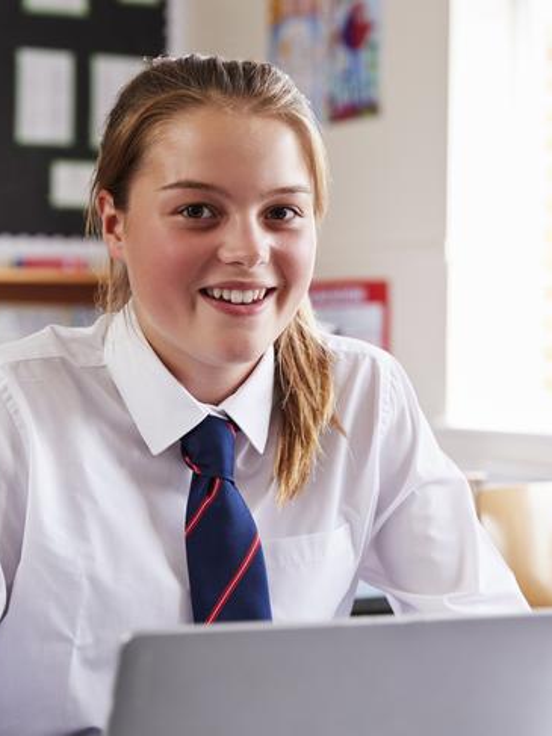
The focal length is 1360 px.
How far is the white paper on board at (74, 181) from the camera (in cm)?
512.9
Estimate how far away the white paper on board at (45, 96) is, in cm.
507.8
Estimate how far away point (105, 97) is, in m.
5.191
